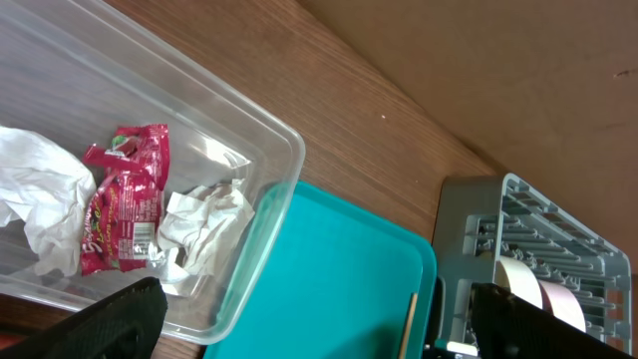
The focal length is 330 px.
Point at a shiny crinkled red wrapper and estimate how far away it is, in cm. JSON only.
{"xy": [126, 199], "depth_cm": 28.3}
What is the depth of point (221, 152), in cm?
36.0
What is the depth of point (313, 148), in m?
0.423
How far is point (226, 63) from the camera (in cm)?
37.6
